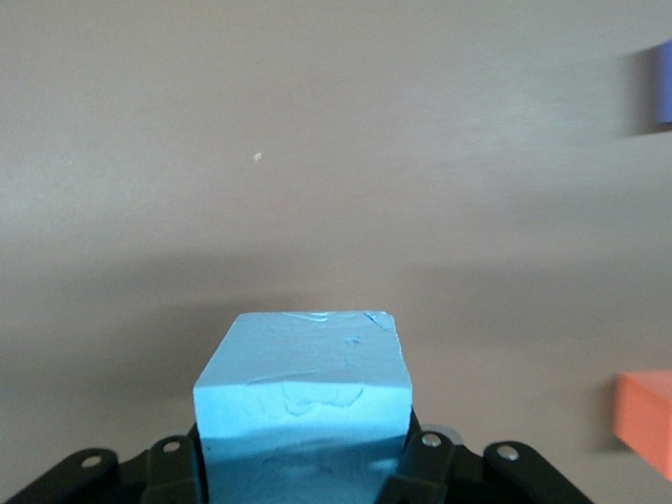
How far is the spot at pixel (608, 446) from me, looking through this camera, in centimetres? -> 35.1
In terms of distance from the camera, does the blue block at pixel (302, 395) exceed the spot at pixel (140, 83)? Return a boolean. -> False
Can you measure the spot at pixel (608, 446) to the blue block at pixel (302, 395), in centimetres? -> 36.6
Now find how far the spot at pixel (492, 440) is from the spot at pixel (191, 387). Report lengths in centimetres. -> 26.5
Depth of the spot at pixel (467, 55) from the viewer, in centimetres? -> 30.9
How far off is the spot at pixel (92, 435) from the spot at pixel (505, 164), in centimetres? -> 41.7
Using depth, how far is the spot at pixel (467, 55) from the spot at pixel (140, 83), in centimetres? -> 25.3
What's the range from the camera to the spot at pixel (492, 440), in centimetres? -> 35.2
